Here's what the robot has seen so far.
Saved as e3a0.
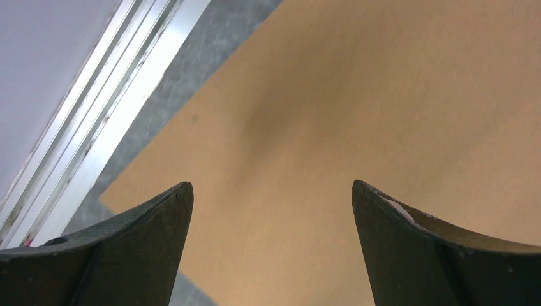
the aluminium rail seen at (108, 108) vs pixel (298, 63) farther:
the aluminium rail seen at (108, 108)
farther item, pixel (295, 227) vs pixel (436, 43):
pixel (295, 227)
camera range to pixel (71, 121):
24.4 cm
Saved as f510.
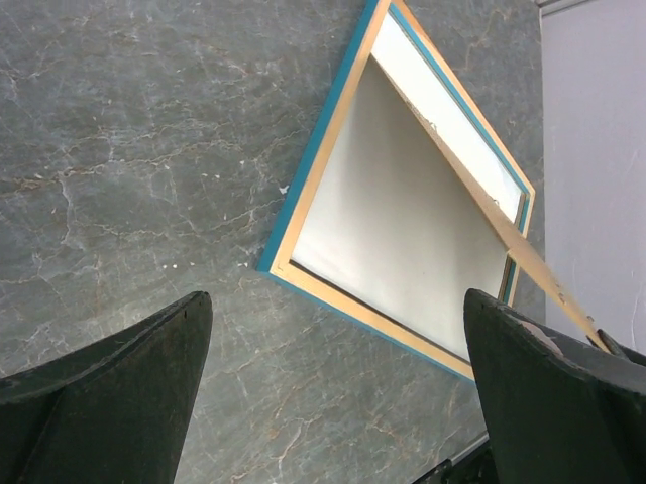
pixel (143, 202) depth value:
30.9 cm
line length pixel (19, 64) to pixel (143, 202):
10.4 cm
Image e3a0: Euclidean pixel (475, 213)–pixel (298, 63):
18.8 cm
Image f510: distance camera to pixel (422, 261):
52.9 cm
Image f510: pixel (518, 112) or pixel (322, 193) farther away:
pixel (518, 112)
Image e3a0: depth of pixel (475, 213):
22.3 cm
